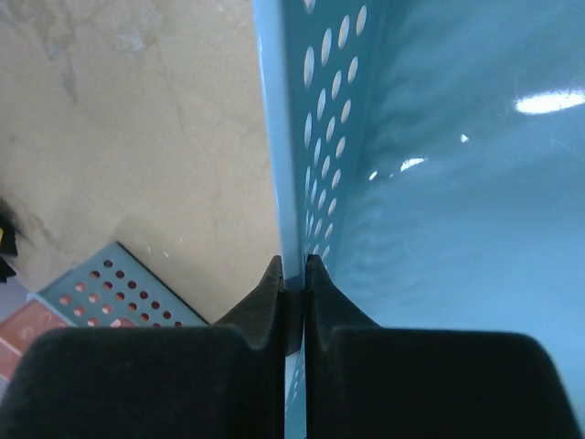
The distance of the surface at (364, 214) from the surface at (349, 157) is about 42 millimetres.
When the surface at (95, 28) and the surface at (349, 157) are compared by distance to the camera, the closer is the surface at (349, 157).
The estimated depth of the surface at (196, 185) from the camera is 245 millimetres.
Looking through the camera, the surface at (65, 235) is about 404 millimetres away.
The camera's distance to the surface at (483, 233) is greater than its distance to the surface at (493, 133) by 29 millimetres.
